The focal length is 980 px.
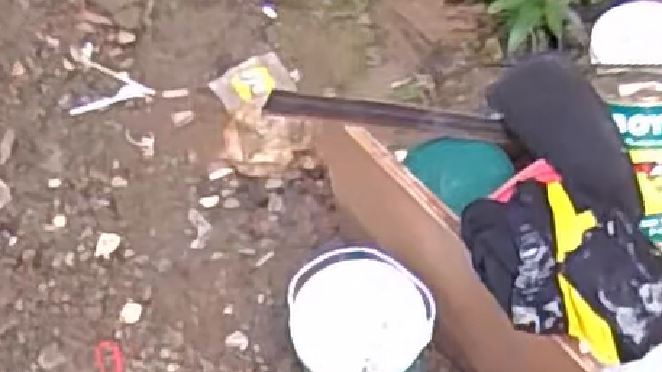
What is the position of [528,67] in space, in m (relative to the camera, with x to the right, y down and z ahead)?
(0.253, -0.153, 1.258)

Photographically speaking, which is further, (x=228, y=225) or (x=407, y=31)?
(x=407, y=31)

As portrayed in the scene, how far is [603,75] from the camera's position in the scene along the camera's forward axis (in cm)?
135.3

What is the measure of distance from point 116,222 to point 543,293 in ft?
2.770

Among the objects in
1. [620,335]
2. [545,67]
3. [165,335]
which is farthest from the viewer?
[165,335]

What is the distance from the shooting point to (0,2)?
198.2cm

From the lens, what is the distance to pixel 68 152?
176.7 centimetres

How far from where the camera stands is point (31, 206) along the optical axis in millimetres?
1691

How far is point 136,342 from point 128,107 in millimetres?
479

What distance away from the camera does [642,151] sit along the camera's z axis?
1.280 meters

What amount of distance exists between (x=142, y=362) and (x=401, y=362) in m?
0.458

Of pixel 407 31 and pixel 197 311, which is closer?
pixel 197 311

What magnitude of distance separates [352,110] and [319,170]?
42.7 centimetres

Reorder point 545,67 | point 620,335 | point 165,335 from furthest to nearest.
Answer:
point 165,335
point 545,67
point 620,335

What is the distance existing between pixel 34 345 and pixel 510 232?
2.631 ft

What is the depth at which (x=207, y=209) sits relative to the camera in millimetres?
1664

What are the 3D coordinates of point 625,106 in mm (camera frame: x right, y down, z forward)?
(382, -104, 1273)

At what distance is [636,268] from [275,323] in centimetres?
61.8

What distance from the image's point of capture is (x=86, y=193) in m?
1.707

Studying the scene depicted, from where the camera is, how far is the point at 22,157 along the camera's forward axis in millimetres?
1763

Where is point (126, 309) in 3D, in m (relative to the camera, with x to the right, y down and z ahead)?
(-0.323, 0.194, 1.563)

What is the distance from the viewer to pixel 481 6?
5.921 feet
